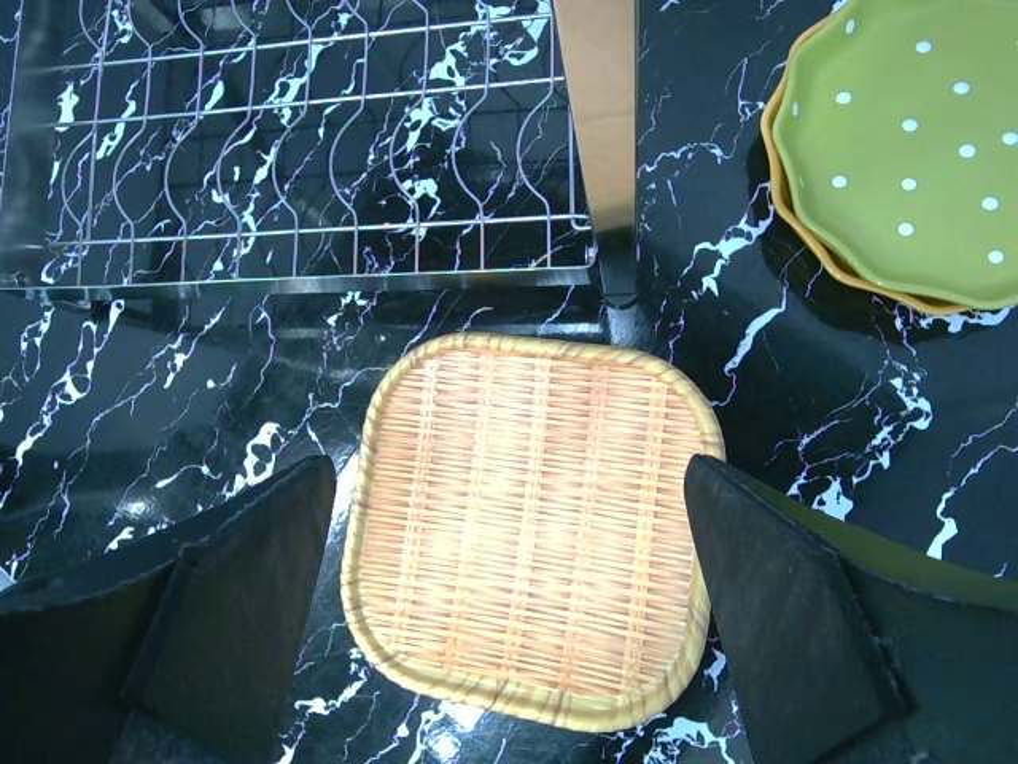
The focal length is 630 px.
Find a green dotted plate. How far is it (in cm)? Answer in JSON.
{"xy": [896, 126], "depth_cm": 33.4}
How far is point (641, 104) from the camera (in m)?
0.389
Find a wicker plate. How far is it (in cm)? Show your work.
Pixel: (520, 576)
Endpoints: (508, 711), (561, 343)
Apparent size = √((561 - 508)² + (711 - 343)²) = 372 px
Physical size ≈ 19.6 cm
Depth = focal length × physical size / apparent size = 630 × 19.6 / 372 = 33.2 cm
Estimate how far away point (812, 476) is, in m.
0.346
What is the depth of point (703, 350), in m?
0.365
